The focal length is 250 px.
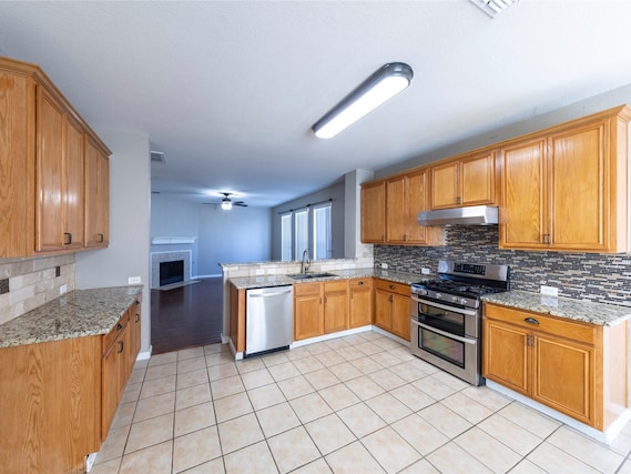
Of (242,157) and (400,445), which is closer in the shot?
(400,445)

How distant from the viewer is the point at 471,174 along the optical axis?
2.87 metres

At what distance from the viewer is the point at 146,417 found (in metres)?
1.92

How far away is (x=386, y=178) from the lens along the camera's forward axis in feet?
12.7

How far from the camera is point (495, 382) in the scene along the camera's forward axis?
2471 mm

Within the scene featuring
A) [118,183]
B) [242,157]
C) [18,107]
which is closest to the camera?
[18,107]

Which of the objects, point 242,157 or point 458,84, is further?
point 242,157

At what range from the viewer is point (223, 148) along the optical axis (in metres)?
3.32

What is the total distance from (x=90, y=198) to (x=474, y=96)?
3.42 meters

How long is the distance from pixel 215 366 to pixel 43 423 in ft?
4.96

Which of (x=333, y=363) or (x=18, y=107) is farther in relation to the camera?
(x=333, y=363)

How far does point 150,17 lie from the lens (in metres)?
1.30

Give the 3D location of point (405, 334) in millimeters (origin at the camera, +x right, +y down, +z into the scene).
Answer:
(1148, 1269, 3347)

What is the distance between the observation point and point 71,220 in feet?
5.74

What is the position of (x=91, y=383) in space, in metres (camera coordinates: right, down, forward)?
(-1.37, 0.89, 1.45)

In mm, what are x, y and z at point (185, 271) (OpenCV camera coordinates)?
(-4145, 1083, 7707)

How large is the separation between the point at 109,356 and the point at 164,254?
6.30m

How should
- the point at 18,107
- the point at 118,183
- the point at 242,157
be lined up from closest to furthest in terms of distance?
the point at 18,107 < the point at 118,183 < the point at 242,157

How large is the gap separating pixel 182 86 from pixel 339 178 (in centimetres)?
354

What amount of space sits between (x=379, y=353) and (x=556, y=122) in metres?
2.97

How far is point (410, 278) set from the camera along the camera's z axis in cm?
362

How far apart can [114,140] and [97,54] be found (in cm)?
138

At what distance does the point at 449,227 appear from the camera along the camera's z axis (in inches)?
135
